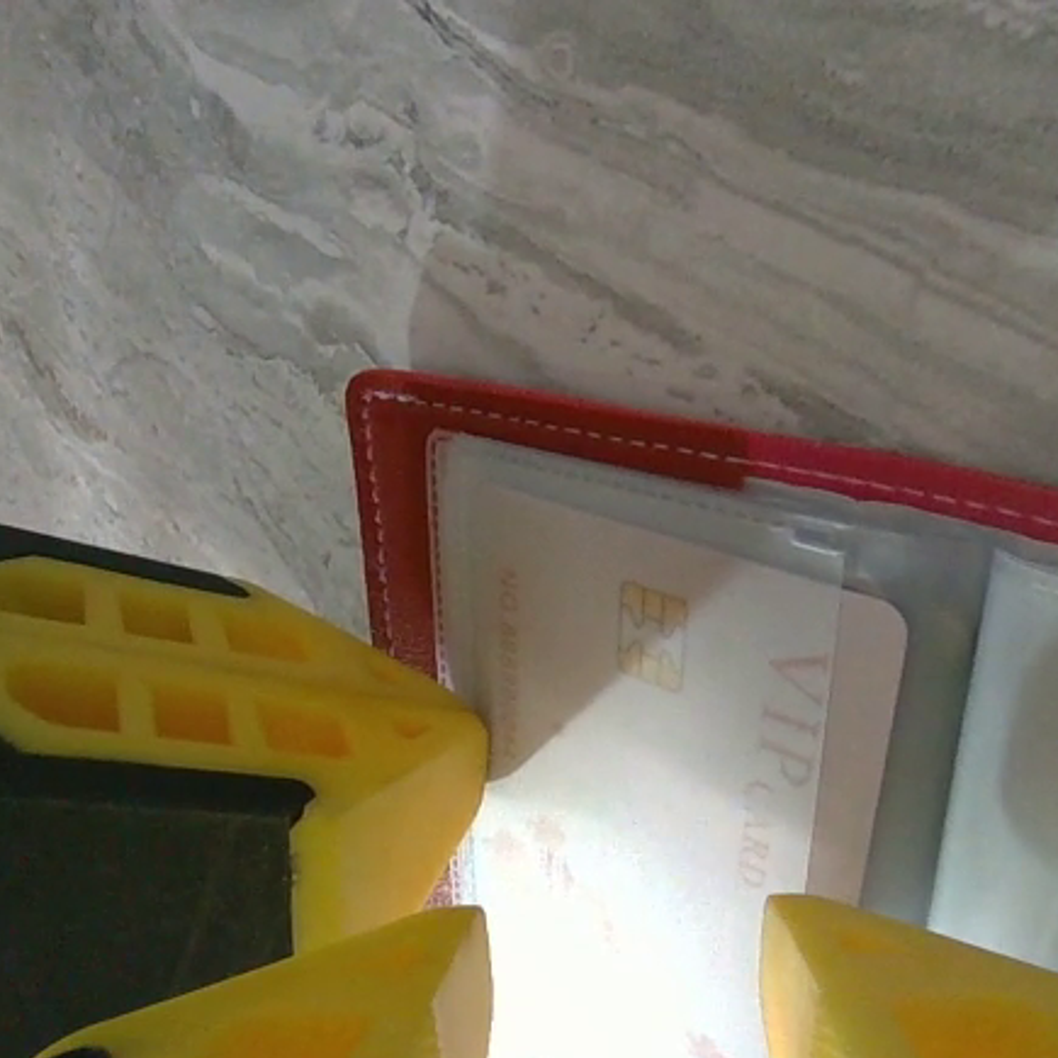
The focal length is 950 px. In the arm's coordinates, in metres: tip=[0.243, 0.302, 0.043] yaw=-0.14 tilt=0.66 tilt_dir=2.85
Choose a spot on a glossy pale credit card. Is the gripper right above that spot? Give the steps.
Glossy pale credit card: at (687, 730)
Going straight down, the gripper lands at: (731, 846)
Gap right in the picture ≈ -0.006 m
Gap up in the picture ≈ 0.013 m
Picture right, in the arm's axes = (cos(yaw), sin(yaw)) = (cos(-0.14), sin(-0.14)) = (0.990, -0.140)
Picture up, in the arm's axes = (-sin(yaw), cos(yaw)) = (0.140, 0.990)
Move = gap right × picture right + gap up × picture up = -0.006 × (0.990, -0.140) + 0.013 × (0.140, 0.990) = (-0.004, 0.014) m
Goal = tip + move = (0.243, 0.302) + (-0.004, 0.014) = (0.239, 0.316) m
Length of the move = √((-0.004)² + 0.014²) = 0.015 m
Lined up (within 0.02 m)? 0.015 < 0.02, so yes
